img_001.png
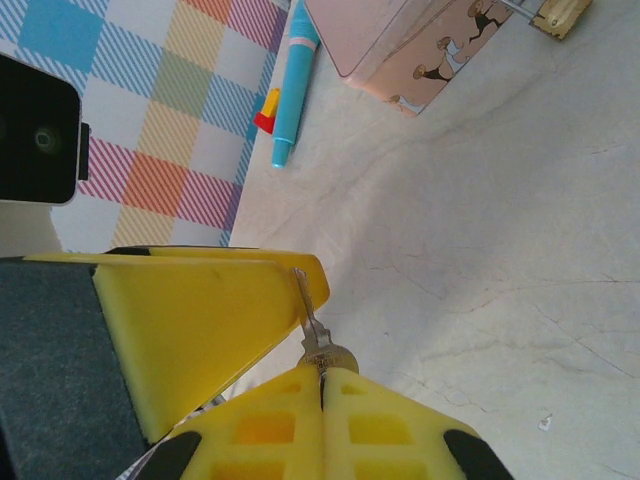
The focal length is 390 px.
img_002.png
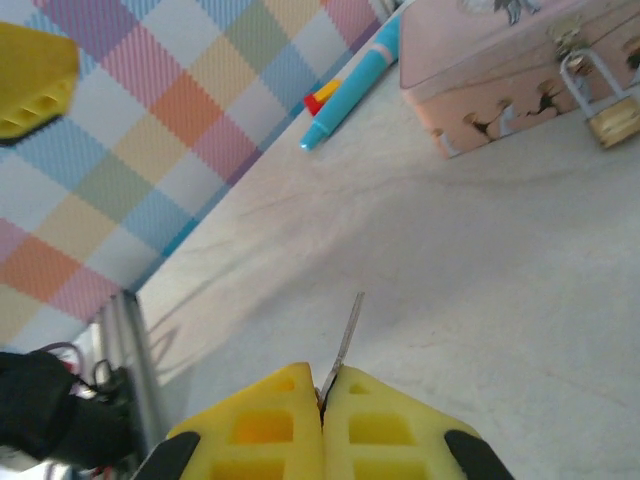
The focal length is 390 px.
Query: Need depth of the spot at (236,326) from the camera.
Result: 423 mm
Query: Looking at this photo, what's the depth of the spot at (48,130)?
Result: 559 mm
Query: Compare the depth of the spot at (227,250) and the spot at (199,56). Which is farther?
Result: the spot at (199,56)
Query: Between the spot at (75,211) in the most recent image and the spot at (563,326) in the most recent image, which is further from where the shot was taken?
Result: the spot at (75,211) in the most recent image
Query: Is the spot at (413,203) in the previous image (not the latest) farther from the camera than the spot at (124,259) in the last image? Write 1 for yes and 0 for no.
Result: 0
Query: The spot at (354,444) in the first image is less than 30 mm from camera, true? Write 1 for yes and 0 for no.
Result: 0
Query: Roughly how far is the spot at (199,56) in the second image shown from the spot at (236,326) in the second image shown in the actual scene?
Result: 450 mm
